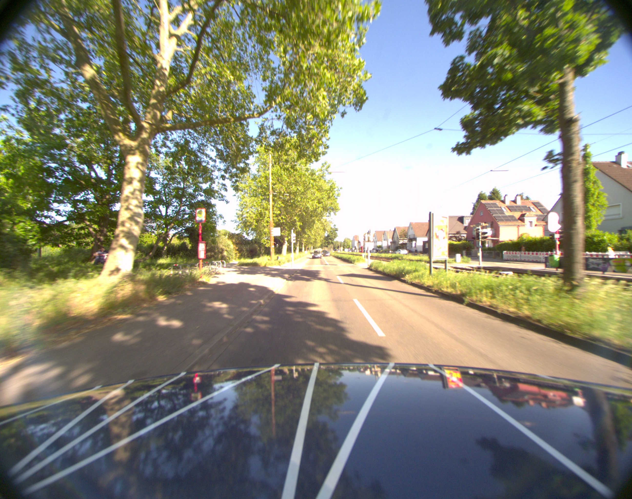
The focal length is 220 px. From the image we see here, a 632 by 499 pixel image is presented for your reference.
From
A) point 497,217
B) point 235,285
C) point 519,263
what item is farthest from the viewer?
point 497,217

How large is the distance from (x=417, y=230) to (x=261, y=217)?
6043cm

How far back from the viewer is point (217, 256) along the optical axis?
21.8 m

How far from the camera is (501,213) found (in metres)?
38.8

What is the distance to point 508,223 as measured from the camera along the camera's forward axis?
37.3 meters

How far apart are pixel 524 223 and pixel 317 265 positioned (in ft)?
124

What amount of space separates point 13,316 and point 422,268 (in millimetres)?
14790

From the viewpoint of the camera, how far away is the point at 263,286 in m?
9.95

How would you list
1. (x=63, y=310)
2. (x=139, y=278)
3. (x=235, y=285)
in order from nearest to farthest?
(x=63, y=310) < (x=139, y=278) < (x=235, y=285)

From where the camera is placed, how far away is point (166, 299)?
6.58m

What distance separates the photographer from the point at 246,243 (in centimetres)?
3304

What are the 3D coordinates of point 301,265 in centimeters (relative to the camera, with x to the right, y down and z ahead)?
(-168, 140, 2354)

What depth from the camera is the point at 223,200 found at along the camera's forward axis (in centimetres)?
1246

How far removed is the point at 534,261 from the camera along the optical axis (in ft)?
75.4

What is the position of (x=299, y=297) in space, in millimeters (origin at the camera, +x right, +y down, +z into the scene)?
(-630, 1628, 7965)

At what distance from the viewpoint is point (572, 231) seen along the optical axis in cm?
454

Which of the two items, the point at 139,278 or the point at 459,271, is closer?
the point at 139,278

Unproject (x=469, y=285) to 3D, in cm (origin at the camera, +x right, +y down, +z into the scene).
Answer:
(540, 117, 786)

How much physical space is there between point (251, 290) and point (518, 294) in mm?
8731

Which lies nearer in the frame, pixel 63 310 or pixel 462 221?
pixel 63 310

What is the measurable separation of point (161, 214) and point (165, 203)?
1.01 meters

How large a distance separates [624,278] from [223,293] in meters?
18.0
